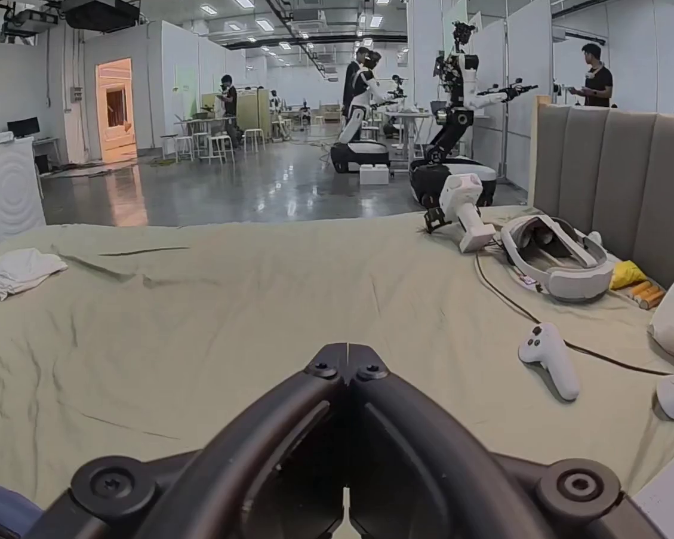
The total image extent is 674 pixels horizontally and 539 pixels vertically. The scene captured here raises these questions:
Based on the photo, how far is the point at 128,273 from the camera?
0.694 metres

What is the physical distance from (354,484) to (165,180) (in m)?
4.794

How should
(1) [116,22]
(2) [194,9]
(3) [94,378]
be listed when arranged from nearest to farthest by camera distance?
1. (3) [94,378]
2. (1) [116,22]
3. (2) [194,9]

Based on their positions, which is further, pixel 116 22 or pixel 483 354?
pixel 116 22

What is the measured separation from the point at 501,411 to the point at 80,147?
8.282 metres

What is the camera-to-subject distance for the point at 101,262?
0.750 meters

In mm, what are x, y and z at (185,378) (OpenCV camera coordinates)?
(-209, 159, 438)

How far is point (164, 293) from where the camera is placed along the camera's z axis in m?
0.636

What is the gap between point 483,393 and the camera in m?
0.397

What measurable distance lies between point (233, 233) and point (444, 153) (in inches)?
84.89

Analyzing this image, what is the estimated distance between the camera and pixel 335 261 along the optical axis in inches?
30.30

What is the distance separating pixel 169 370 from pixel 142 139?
7358mm

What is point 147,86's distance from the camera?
5.587 meters

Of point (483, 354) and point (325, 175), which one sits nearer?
point (483, 354)

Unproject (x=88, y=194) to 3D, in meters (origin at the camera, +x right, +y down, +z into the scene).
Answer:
(-3.279, -0.803, 3.621)

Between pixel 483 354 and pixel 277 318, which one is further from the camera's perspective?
pixel 277 318

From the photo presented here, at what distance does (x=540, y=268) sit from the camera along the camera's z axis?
0.652 m

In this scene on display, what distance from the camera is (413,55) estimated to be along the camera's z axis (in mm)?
4874

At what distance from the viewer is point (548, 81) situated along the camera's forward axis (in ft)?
6.461

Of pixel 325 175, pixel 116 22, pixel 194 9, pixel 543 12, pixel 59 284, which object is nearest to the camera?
pixel 59 284

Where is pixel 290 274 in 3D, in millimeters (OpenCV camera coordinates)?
(-98, 12, 717)

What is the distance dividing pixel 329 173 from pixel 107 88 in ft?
19.407

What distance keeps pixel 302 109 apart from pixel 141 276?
6.137 metres
